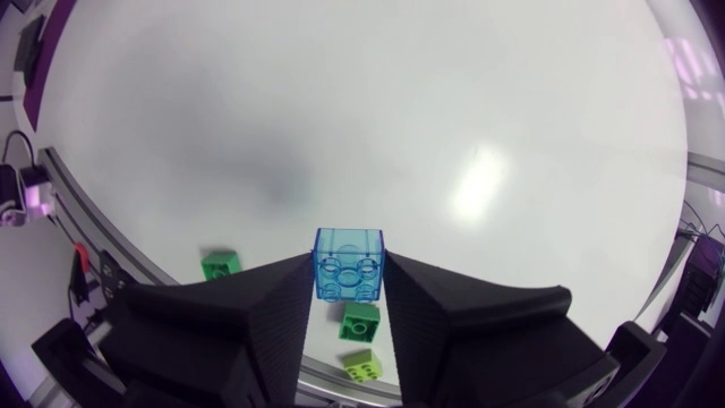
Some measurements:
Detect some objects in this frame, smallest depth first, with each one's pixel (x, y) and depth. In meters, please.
- lime green toy brick: [215, 265]; 0.202 m
- lime green toy brick: [360, 322]; 0.207 m
- lime green toy brick: [361, 366]; 0.221 m

